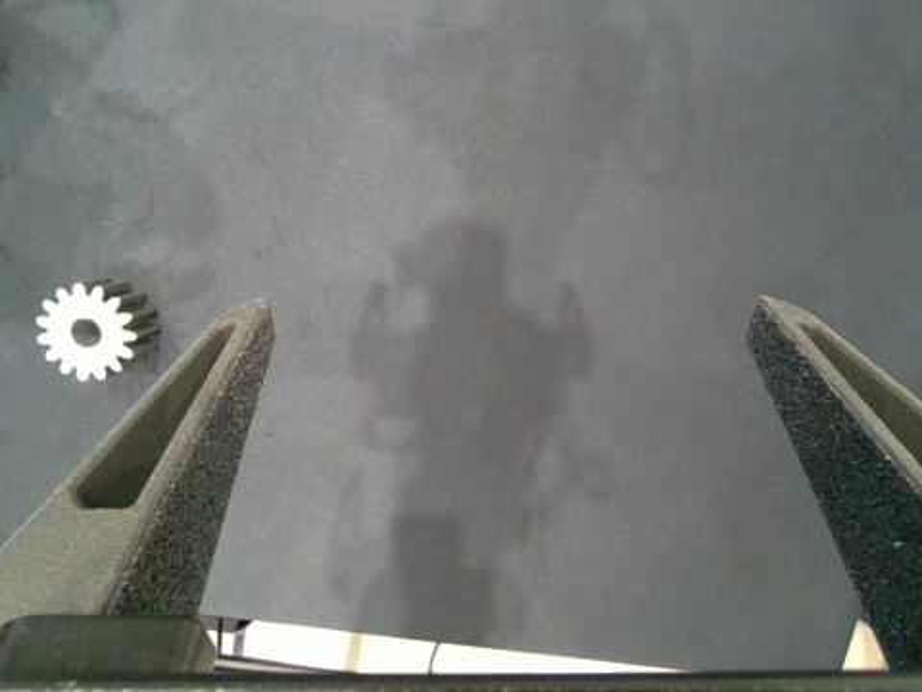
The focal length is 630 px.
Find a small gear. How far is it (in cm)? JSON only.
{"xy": [102, 323], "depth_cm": 31.8}
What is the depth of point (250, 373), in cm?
11.6
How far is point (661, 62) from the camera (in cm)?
32.6
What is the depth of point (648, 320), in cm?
35.2
